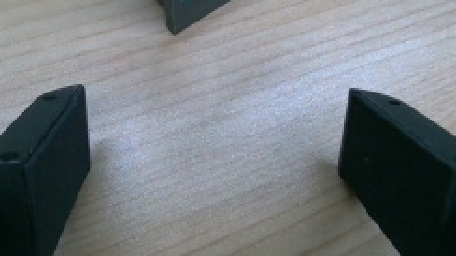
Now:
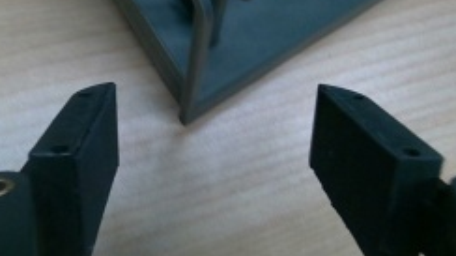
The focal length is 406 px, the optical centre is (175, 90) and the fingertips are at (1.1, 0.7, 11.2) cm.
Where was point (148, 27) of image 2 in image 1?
out of view
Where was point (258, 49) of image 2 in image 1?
out of view
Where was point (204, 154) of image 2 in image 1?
[197, 63]
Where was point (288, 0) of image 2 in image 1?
out of view
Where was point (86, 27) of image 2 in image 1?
out of view
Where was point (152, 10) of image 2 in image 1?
out of view
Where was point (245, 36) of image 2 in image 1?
out of view
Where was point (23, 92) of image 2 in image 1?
out of view
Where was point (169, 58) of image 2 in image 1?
out of view
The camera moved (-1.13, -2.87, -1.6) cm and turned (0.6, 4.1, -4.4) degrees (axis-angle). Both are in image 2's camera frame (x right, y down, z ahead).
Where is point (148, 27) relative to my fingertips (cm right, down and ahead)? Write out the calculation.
Match in image 1: out of view, so can't triangulate
Estimated depth ≈ 13.2 cm
Right of the camera = (x - centre x) × depth / focal length = (148 - 175) × 13.2 / 406 = -0.9 cm
Down from the camera = (y - centre y) × depth / focal length = (27 - 90) × 13.2 / 406 = -2.0 cm
Offset = (right, down, depth) - fingertips = (-0.9, -2.0, 13.2) - (1.1, 0.7, 11.2) = (-2.0, -2.7, 2.0) cm
Between the fingers? no
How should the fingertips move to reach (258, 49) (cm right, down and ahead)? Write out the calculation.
Match in image 1: out of view, so can't triangulate
Estimated depth ≈ 14.4 cm
Right of the camera = (x - centre x) × depth / focal length = (258 - 175) × 14.4 / 406 = 2.9 cm
Down from the camera = (y - centre y) × depth / focal length = (49 - 90) × 14.4 / 406 = -1.5 cm
Offset = (right, down, depth) - fingertips = (2.9, -1.5, 14.4) - (1.1, 0.7, 11.2) = (1.8, -2.2, 3.2) cm
Between the fingers? no
